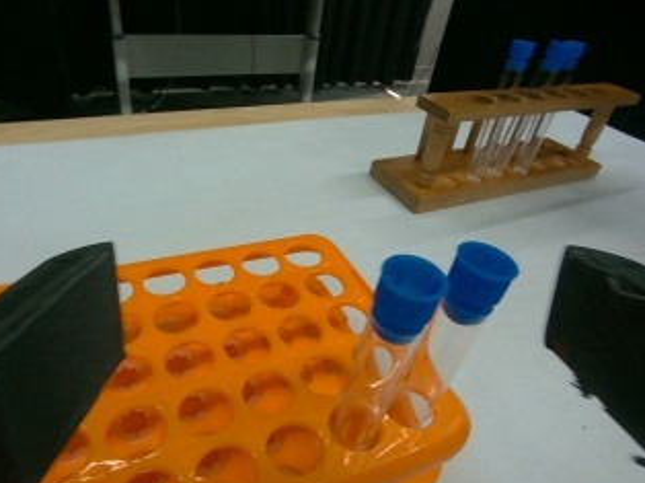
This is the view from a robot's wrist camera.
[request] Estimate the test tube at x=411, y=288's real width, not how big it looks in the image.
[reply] That'd be about 14 millimeters.
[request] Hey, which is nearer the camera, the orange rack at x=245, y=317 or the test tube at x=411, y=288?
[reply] The nearer one is the test tube.
